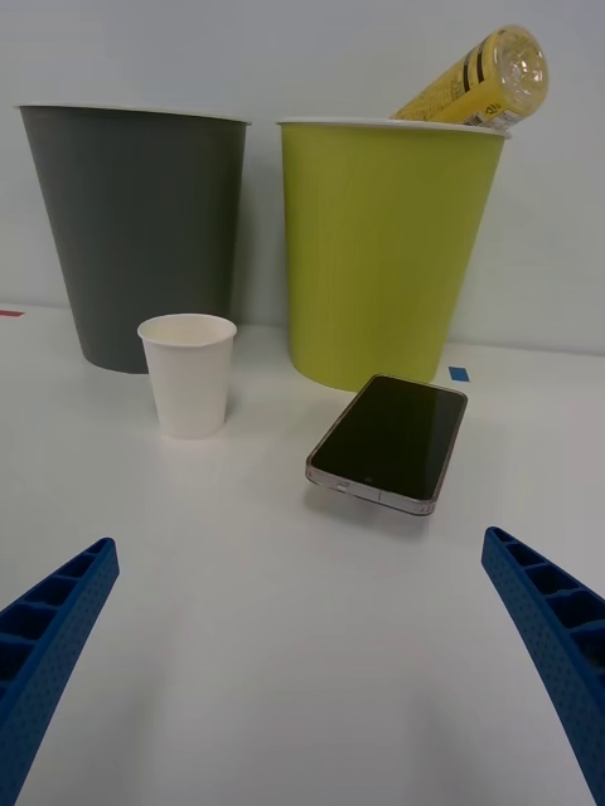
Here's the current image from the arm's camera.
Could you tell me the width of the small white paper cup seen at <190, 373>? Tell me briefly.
roughly 6.0 cm
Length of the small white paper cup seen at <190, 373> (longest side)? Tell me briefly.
Probably 10.0 cm.
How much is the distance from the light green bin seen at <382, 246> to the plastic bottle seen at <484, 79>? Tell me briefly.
Best guess: 13.3 cm.
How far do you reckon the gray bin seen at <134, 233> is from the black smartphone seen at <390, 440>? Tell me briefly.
Approximately 27.4 cm.
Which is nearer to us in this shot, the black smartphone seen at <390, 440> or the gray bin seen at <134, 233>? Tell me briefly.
That would be the black smartphone.
